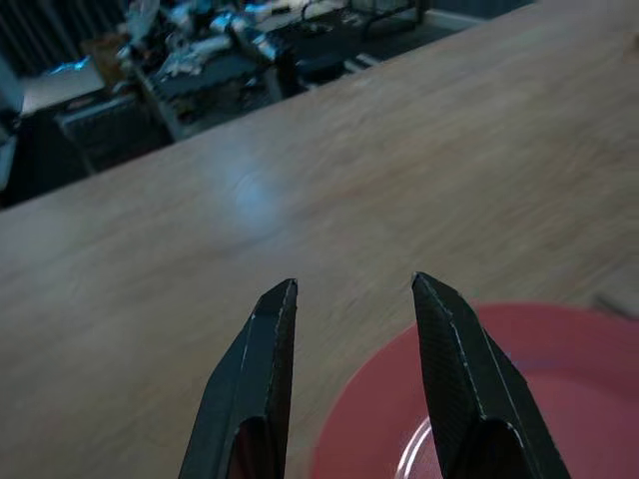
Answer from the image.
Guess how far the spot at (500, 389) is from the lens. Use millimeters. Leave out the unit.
66
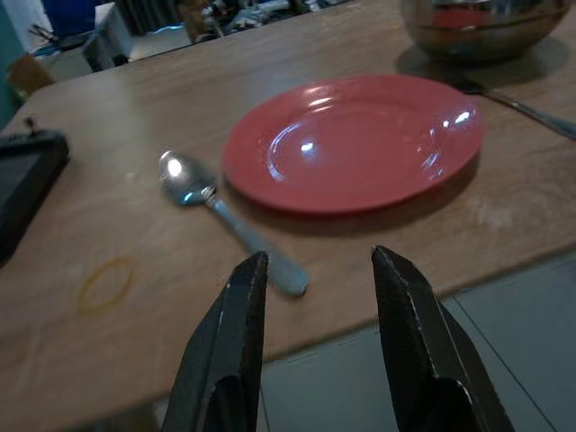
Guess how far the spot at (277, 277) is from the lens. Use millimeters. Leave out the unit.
201
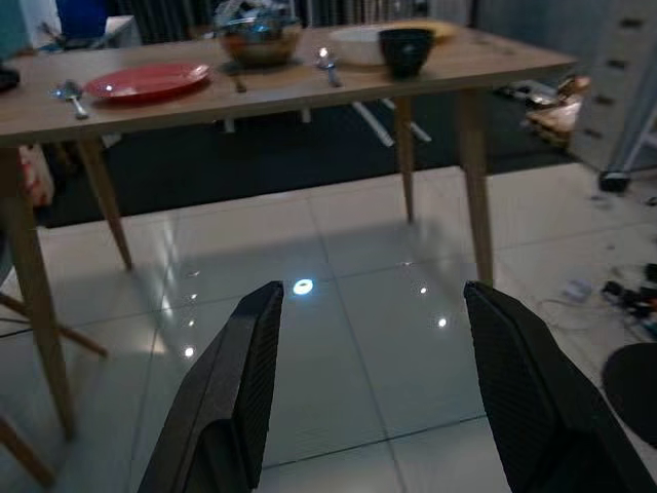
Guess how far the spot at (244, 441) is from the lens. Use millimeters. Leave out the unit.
71
